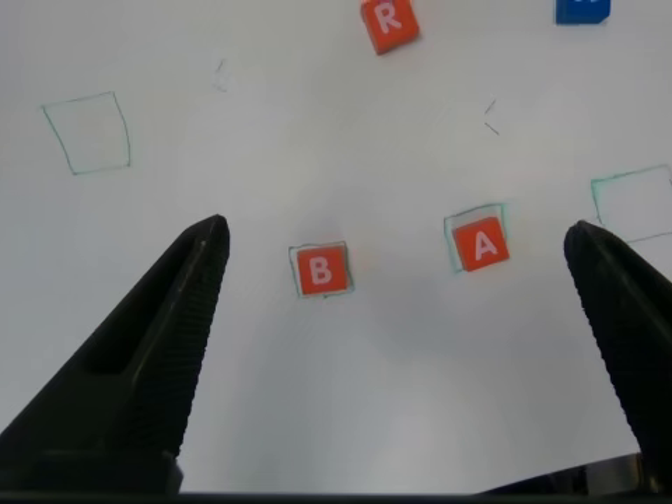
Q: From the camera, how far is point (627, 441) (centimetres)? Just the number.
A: 32.5
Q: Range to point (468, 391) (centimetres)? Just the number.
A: 32.4
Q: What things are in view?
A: In view are red-orange lettered blocks, part of a blue block, hand-drawn outlines on a white surface, and black gripper fingers.
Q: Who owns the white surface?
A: I can't tell from the photo who owns the white surface.
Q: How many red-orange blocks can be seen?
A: There are three red-orange blocks.
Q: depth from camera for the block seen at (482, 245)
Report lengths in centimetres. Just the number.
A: 29.9
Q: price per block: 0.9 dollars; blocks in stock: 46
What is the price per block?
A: The price per block is 0.9 dollars.
